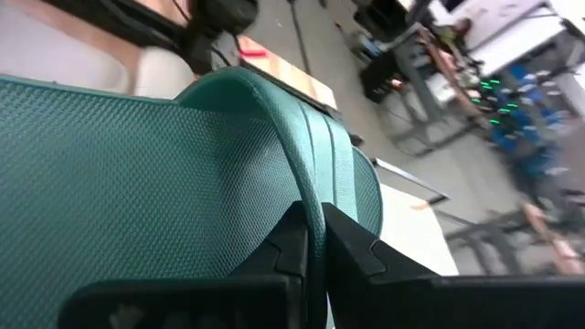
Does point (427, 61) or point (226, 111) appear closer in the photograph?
point (226, 111)

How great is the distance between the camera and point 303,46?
116.56 inches

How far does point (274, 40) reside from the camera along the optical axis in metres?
2.620

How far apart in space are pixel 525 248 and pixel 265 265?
332.2 cm

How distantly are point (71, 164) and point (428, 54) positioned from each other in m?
3.815

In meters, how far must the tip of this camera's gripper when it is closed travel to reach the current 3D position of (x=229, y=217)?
0.037

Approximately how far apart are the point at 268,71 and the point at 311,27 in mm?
3023

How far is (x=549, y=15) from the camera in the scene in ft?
10.868

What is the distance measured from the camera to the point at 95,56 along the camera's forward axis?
34.3cm

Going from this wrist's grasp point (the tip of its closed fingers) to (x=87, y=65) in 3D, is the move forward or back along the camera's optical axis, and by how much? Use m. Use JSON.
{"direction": "forward", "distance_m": 0.222}

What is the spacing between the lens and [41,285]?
8.7 centimetres

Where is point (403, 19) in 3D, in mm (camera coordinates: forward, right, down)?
(238, 91, -114)

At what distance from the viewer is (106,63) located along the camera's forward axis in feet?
1.141

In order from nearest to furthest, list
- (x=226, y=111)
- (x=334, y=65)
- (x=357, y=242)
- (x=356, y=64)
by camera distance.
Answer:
1. (x=357, y=242)
2. (x=226, y=111)
3. (x=334, y=65)
4. (x=356, y=64)

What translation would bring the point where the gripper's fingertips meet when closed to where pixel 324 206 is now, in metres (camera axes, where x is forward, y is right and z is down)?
(-0.009, 0.001, -0.004)

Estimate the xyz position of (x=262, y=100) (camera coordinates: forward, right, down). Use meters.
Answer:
(0.097, -0.009, -0.020)

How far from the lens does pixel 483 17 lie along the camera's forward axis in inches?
143.29

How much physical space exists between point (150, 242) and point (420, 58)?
3.814m

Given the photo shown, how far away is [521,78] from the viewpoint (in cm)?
398.8

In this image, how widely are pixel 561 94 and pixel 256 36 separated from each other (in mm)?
4540

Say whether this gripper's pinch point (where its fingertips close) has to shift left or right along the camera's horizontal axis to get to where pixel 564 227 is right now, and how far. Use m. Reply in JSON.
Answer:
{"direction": "right", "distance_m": 2.281}

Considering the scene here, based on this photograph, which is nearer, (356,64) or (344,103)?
(344,103)

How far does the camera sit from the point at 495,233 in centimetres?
251.8

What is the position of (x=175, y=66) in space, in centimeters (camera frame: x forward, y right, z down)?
(40.6, -15.9, -13.1)

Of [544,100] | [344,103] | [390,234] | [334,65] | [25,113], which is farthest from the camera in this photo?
[544,100]

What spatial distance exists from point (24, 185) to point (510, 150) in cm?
616.8

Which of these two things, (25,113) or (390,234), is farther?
(390,234)
